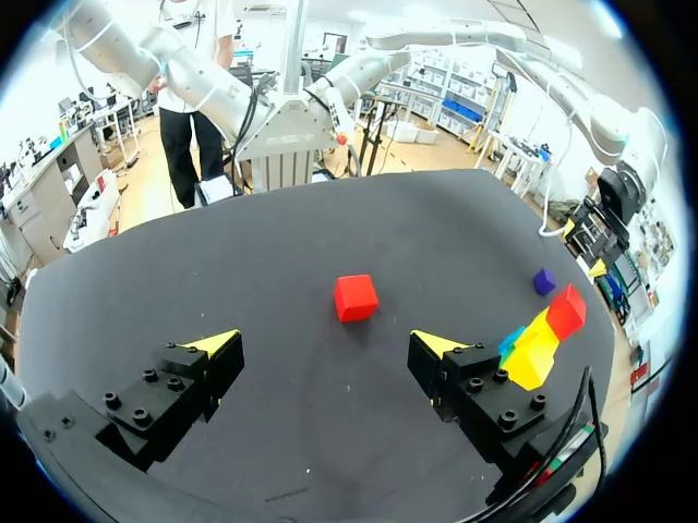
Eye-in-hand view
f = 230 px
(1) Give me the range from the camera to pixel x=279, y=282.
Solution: 8.7 in.
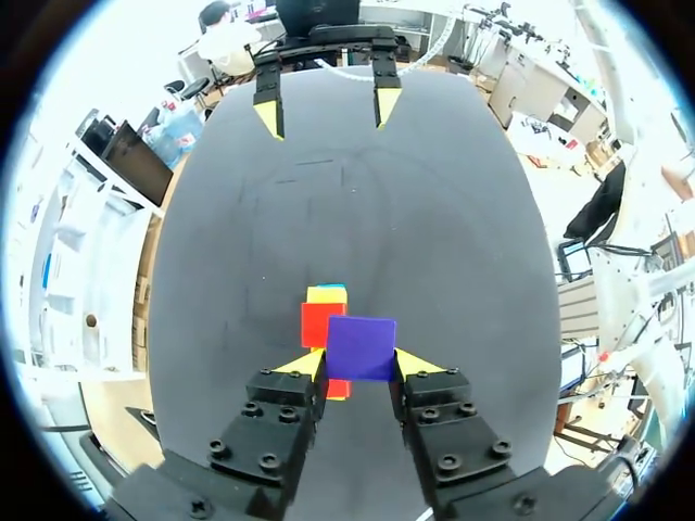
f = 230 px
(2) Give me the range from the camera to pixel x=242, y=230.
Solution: 11.8 in.
